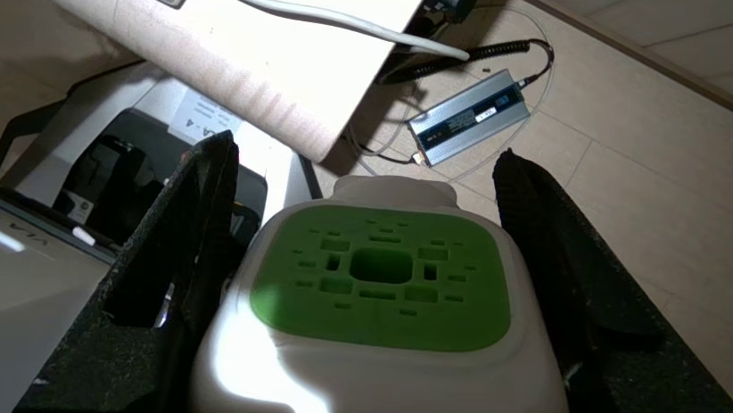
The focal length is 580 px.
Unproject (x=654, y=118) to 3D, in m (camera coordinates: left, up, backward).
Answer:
(-0.538, 0.168, -1.121)

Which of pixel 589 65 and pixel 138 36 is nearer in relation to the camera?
pixel 138 36

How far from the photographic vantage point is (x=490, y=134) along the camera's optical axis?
1.10 m

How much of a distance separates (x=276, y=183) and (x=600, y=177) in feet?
2.10

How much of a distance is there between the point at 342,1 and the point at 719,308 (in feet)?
3.60

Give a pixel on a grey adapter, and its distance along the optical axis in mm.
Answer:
(467, 115), 1099 mm

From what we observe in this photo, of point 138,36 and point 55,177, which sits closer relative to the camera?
point 138,36

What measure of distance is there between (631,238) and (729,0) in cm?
50.3

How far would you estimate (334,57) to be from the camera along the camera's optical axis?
38.8 centimetres

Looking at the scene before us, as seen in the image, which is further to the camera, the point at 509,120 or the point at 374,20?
the point at 509,120

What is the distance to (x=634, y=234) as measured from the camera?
114.8 centimetres

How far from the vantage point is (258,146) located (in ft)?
2.81

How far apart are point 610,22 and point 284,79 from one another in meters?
0.81

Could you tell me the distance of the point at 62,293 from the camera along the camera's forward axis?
1.068ft

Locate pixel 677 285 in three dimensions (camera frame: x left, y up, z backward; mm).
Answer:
(-594, -151, -1163)

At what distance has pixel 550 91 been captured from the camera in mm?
1115

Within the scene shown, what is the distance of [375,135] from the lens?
112.3 cm

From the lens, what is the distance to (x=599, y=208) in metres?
1.14
